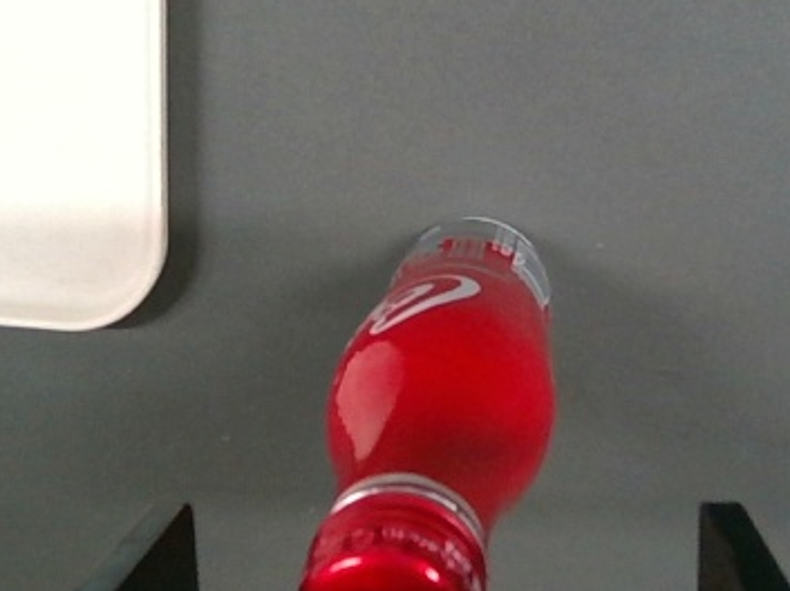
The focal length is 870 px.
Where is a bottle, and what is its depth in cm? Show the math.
Position in the image: (444, 397)
Opposite edges: (328, 427), (523, 492)
Span in pixels = √((523 − 328)² + (492 − 427)²) = 206 px
True span ≈ 4.1 cm
Distance = focal length × true span ÷ span in pixels = 870 × 4.1 ÷ 206 = 17.3 cm
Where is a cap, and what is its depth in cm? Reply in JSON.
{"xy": [395, 580], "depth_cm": 12.2}
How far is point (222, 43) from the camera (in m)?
0.29
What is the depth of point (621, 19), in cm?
28.5
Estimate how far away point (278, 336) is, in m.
0.31
